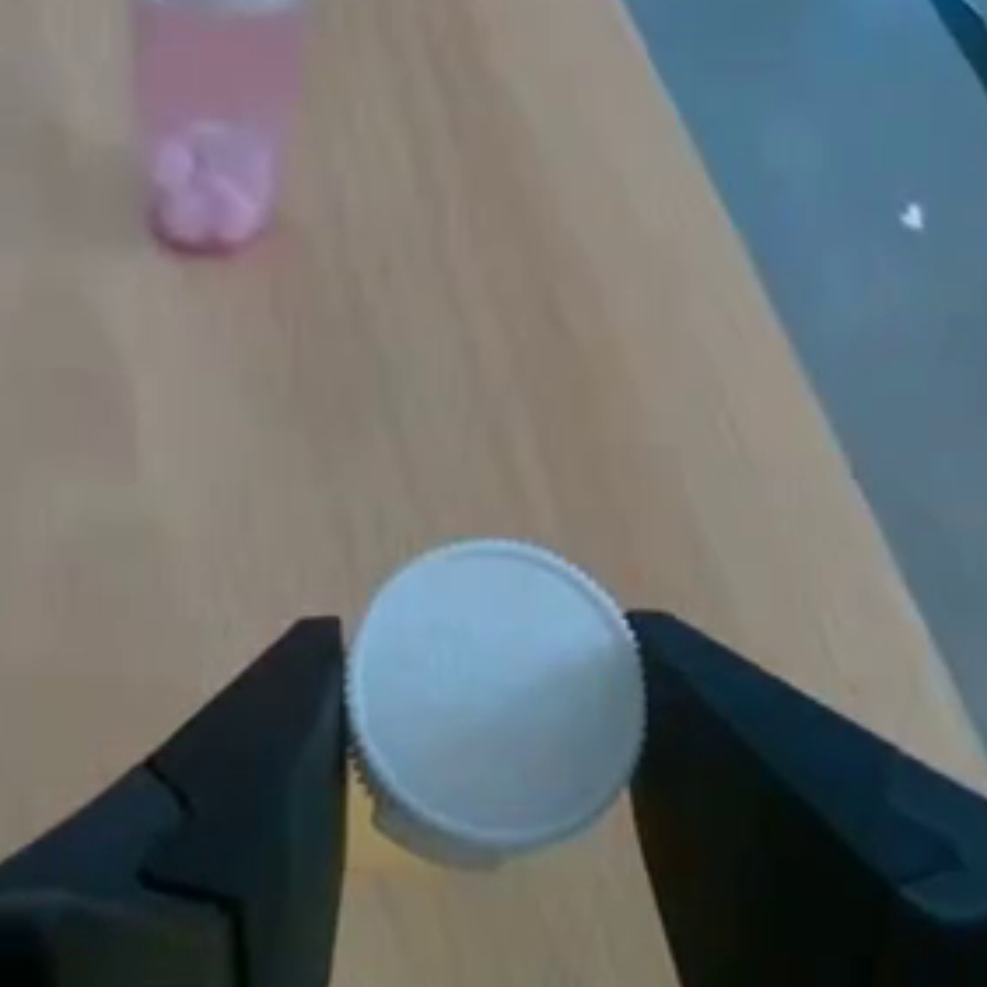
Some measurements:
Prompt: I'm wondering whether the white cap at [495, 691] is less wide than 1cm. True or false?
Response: false

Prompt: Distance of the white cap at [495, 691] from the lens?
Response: approx. 9.4cm

